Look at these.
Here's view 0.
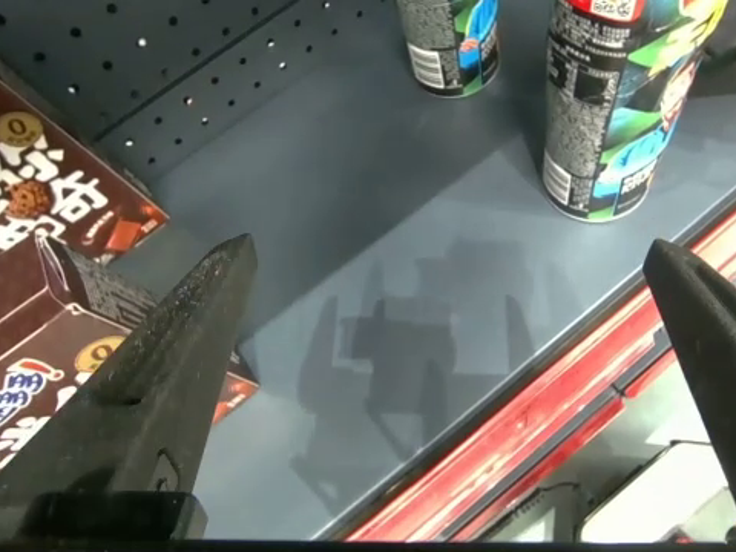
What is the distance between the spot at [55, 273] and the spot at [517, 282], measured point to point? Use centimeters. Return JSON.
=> {"answer_cm": 23.1}
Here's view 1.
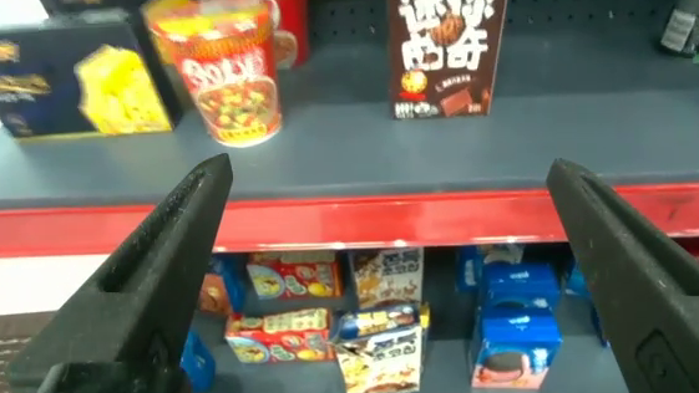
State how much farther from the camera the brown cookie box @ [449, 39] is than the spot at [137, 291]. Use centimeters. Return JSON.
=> {"answer_cm": 24.4}
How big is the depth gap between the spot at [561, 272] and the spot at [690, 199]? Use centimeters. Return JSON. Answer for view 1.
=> {"answer_cm": 40.1}
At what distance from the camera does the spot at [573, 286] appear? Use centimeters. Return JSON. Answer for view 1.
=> {"answer_cm": 68.0}
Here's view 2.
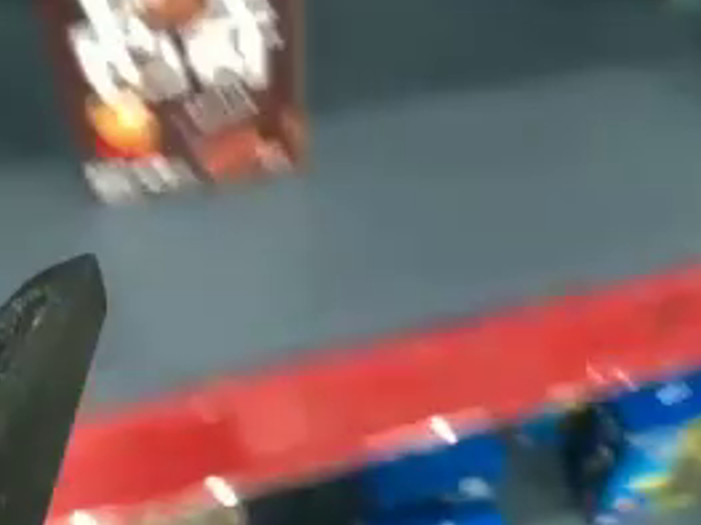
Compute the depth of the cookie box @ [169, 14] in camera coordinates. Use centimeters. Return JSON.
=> {"answer_cm": 30.6}
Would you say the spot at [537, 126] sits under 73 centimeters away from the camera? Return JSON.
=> {"answer": true}
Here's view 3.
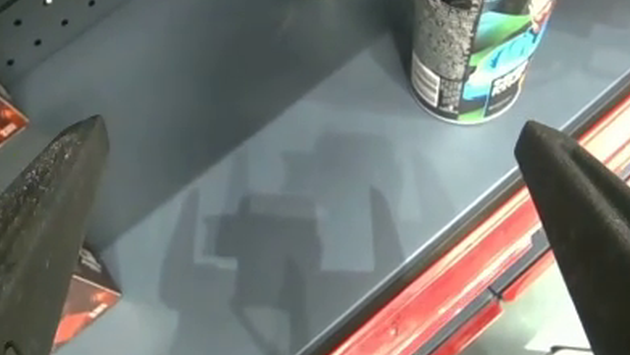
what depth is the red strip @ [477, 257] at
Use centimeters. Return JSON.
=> {"answer_cm": 31.7}
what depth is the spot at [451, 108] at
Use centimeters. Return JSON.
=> {"answer_cm": 31.9}
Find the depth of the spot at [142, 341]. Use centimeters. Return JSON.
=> {"answer_cm": 29.7}
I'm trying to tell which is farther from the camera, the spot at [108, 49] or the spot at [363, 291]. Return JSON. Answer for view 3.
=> {"answer": "spot at [108, 49]"}
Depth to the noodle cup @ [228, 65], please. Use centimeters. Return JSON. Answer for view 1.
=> {"answer_cm": 30.7}
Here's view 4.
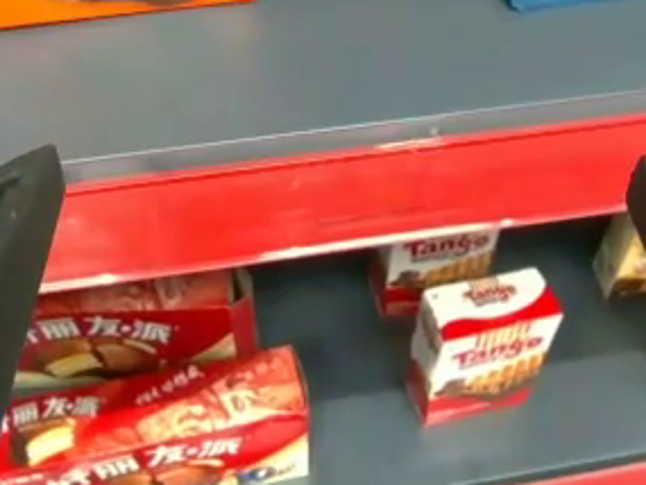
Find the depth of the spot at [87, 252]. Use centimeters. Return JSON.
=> {"answer_cm": 28.3}
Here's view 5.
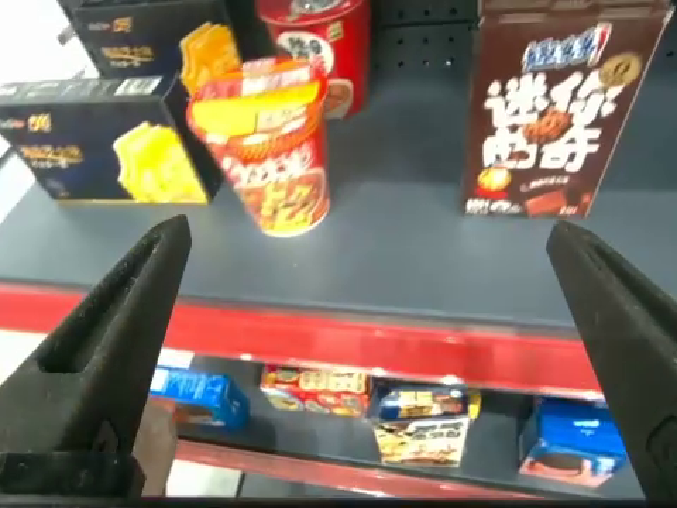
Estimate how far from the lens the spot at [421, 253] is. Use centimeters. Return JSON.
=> {"answer_cm": 33.8}
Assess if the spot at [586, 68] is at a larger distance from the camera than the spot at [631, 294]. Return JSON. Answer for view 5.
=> {"answer": true}
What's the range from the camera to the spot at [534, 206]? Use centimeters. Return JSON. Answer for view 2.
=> {"answer_cm": 36.2}
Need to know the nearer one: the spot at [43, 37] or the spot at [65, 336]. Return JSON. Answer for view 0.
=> {"answer": "spot at [65, 336]"}
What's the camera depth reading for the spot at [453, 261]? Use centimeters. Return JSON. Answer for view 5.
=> {"answer_cm": 33.0}
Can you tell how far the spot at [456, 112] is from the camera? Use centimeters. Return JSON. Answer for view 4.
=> {"answer_cm": 29.6}
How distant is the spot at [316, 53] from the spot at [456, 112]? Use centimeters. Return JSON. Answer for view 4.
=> {"answer_cm": 7.1}
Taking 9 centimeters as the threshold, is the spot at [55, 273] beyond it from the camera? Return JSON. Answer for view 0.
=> {"answer": true}
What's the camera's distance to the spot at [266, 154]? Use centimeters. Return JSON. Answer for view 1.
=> {"answer_cm": 35.3}
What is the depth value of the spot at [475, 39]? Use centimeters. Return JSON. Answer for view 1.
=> {"answer_cm": 32.4}
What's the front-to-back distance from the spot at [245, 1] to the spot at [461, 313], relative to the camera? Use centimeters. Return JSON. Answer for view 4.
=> {"answer_cm": 22.9}
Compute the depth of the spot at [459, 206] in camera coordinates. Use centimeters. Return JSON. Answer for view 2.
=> {"answer_cm": 36.0}
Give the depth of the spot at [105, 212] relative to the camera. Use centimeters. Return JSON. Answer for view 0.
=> {"answer_cm": 35.0}
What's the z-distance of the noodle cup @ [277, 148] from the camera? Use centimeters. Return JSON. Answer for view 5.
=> {"answer_cm": 28.8}
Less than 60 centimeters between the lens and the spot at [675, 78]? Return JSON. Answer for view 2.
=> {"answer": true}
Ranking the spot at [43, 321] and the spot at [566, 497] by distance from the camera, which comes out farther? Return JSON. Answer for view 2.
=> {"answer": "spot at [566, 497]"}
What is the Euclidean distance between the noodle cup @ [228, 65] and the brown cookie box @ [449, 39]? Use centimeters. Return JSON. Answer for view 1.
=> {"answer_cm": 17.3}
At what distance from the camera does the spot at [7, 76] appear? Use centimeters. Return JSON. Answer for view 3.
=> {"answer_cm": 37.4}
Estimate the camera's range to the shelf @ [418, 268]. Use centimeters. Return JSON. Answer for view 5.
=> {"answer_cm": 33.0}
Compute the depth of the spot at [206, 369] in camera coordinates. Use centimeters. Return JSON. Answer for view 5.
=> {"answer_cm": 74.1}
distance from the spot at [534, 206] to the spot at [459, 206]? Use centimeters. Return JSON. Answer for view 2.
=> {"answer_cm": 3.1}
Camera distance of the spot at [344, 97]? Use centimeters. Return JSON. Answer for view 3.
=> {"answer_cm": 34.4}
